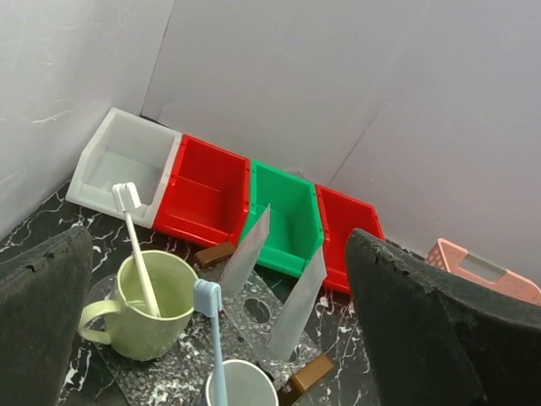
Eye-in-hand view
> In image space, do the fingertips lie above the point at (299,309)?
yes
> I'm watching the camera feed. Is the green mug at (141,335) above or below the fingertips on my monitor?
below
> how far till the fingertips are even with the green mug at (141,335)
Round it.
7 centimetres
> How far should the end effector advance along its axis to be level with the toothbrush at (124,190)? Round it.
18 centimetres
